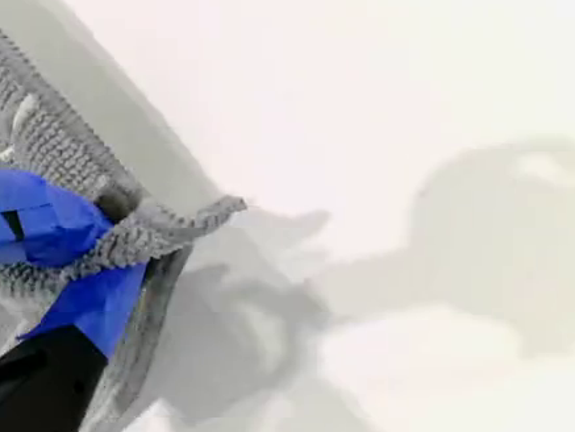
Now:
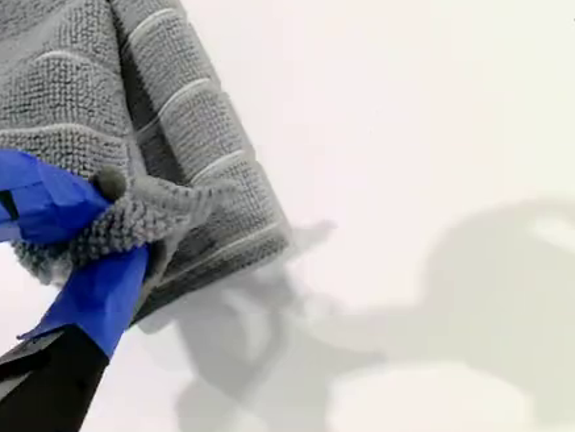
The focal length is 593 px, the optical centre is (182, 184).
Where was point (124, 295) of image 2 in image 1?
on the gripper
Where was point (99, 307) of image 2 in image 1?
on the gripper
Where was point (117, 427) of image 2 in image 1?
out of view
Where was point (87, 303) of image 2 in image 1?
on the gripper
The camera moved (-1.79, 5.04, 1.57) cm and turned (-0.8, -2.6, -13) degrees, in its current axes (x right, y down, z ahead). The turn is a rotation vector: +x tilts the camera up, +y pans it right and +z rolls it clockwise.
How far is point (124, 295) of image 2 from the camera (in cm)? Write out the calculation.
Same point in image 1: it moves with the camera, so can't triangulate
Depth by eye ≈ 12.4 cm
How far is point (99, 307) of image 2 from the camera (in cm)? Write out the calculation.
Same point in image 1: it moves with the camera, so can't triangulate
Depth by eye ≈ 11.7 cm
